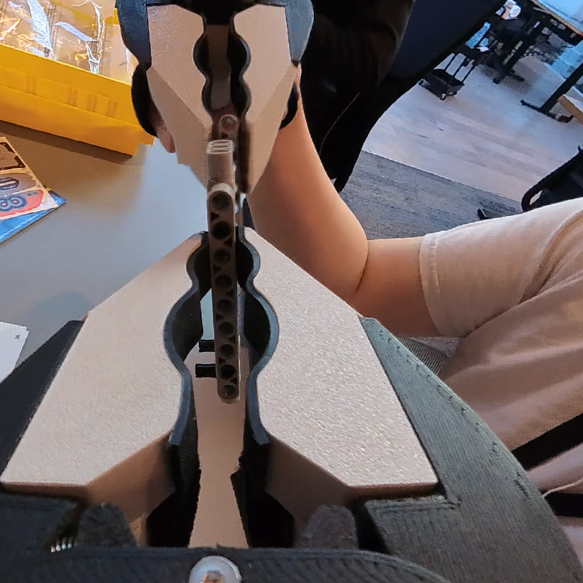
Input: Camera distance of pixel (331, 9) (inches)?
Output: 42.1 inches
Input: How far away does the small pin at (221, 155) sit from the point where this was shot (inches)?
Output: 4.7 inches
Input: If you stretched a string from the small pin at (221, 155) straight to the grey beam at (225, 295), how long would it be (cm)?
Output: 4.0 centimetres
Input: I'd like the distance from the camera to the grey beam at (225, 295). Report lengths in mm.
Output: 130 millimetres
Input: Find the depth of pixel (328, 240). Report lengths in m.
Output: 0.416 metres
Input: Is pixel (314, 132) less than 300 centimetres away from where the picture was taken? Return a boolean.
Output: True
